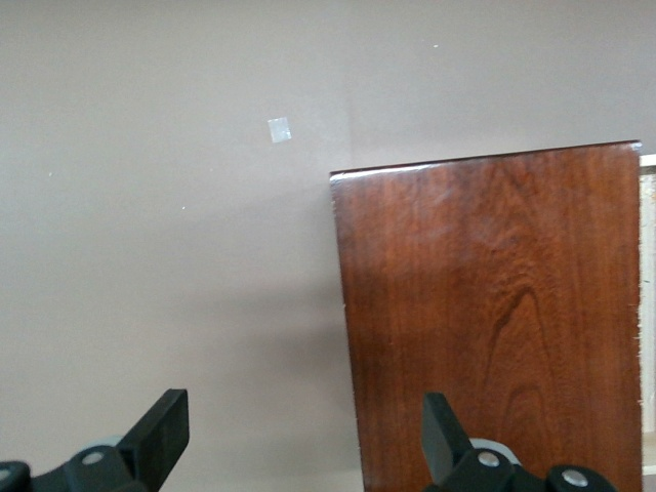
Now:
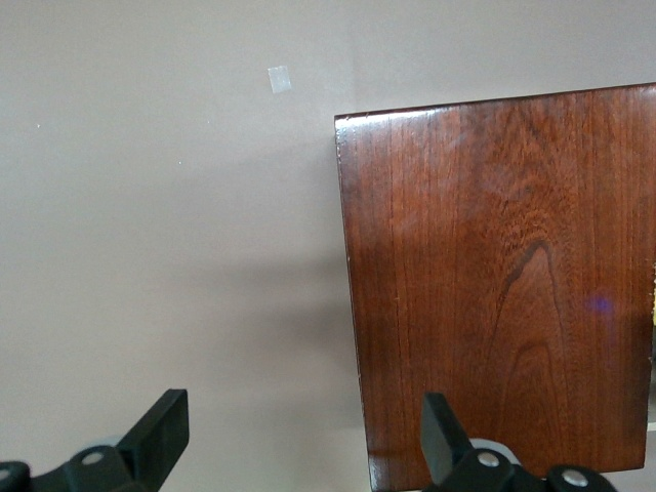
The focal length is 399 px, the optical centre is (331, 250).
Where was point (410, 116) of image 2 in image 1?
[400, 172]
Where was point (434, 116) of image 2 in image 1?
[422, 172]
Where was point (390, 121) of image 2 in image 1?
[381, 177]
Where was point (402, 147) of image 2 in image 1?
[393, 200]
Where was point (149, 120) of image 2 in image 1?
[154, 168]
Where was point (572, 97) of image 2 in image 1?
[550, 154]
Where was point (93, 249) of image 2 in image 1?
[97, 290]
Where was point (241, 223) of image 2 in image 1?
[241, 265]
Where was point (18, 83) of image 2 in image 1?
[34, 134]
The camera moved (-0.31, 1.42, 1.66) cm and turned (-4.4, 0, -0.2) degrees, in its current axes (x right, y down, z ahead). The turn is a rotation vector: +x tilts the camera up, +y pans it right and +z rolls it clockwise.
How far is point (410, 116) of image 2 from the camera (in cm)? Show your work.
Same point in image 1: (400, 172)
Lens distortion: small
Without the rotation = (400, 172) rotated by (4.4, 0, 0.2) degrees = (402, 140)
Disparity in y = 140 - 116 = 24 px
Pixels from centre = 140 - 250 = -110 px
Depth = (focal length * move down - pixels from centre * move ahead) / disparity = (399 * 1.42 - (-110) * 1.66) / 24 = (566.58 - (-182.6)) / 24 = 749.18 / 24 = 31.2 cm
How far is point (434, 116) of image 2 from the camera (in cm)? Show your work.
Same point in image 1: (422, 172)
Lens distortion: small
Without the rotation = (422, 172) rotated by (4.4, 0, 0.2) degrees = (424, 140)
Disparity in y = 140 - 116 = 24 px
Pixels from centre = 140 - 250 = -110 px
Depth = (focal length * move down - pixels from centre * move ahead) / disparity = (399 * 1.42 - (-110) * 1.66) / 24 = (566.58 - (-182.6)) / 24 = 749.18 / 24 = 31.2 cm
